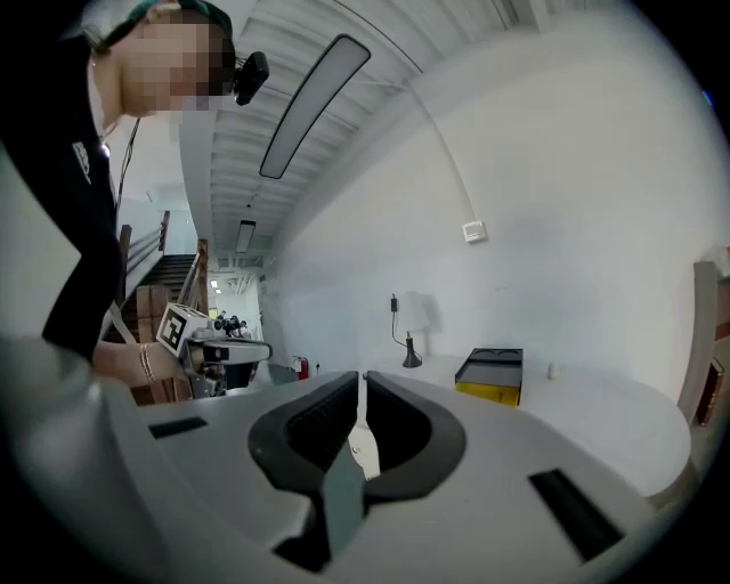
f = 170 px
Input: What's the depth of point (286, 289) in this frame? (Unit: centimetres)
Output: 250.3cm
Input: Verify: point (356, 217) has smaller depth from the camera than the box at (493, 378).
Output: No
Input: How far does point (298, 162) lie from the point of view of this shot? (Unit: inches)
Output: 59.8in
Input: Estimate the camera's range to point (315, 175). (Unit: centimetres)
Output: 177.1cm
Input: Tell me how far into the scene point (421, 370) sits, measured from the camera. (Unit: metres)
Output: 0.725m
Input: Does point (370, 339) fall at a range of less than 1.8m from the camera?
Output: Yes
